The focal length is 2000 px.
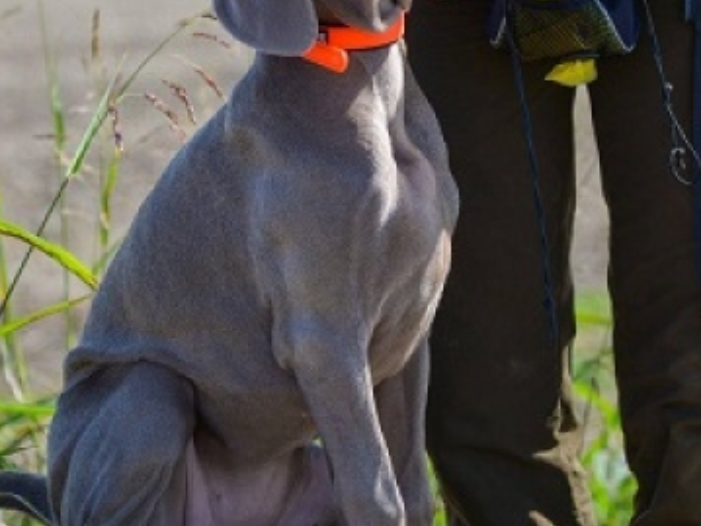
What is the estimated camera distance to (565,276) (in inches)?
164

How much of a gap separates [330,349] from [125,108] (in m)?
7.82

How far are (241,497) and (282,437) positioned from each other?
164mm

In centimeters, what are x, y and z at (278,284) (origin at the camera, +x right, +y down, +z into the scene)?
(-12, 4, 340)

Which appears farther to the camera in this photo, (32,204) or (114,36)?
(114,36)

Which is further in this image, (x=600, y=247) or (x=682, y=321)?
(x=600, y=247)

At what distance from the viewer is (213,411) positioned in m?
3.65

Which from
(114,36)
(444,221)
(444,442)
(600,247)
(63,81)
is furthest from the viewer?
(114,36)

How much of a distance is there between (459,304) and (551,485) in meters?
0.43

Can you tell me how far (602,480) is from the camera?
5.47 m

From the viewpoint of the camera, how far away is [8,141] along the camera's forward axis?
12.0 m

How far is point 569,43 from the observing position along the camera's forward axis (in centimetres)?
374

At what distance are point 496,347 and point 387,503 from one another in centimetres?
77

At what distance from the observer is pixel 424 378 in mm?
3648

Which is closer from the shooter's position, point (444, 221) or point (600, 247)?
point (444, 221)

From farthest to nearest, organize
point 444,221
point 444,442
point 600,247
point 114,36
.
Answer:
point 114,36 > point 600,247 > point 444,442 > point 444,221

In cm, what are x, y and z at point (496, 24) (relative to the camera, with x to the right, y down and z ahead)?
(28, -46, 383)

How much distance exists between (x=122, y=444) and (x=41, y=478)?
0.42 meters

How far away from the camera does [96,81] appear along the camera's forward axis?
4.67 metres

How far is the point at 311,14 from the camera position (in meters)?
3.28

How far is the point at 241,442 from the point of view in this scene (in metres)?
3.69

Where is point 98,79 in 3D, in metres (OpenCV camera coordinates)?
(-0.58, -0.42, 4.59)

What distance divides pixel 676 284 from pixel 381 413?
73 cm
